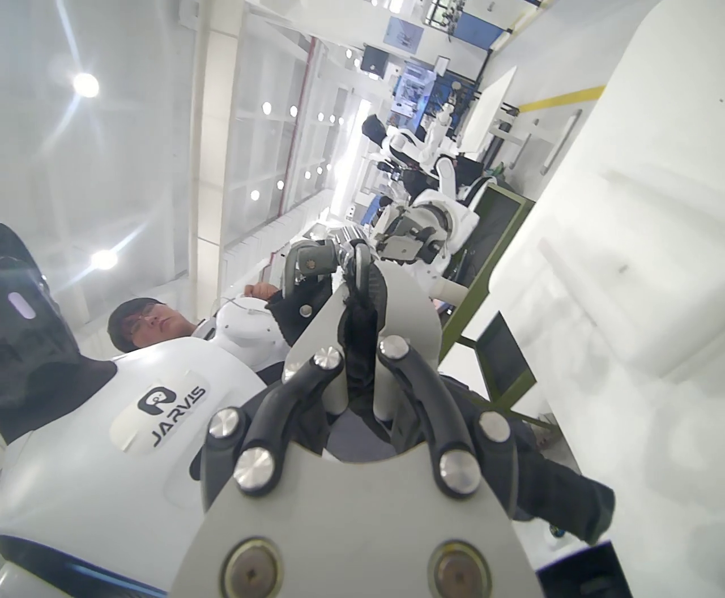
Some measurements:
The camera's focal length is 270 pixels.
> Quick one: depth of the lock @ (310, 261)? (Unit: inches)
I'd say 5.4 inches.
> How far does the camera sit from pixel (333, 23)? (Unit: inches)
About 176.2 inches from the camera.
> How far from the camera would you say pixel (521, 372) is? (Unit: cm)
Approximately 89.9 centimetres.
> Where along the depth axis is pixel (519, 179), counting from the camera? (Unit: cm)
Roughly 241.5 centimetres.
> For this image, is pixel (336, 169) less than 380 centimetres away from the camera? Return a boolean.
false
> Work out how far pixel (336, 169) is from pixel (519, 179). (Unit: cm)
Close to 501.4 centimetres.
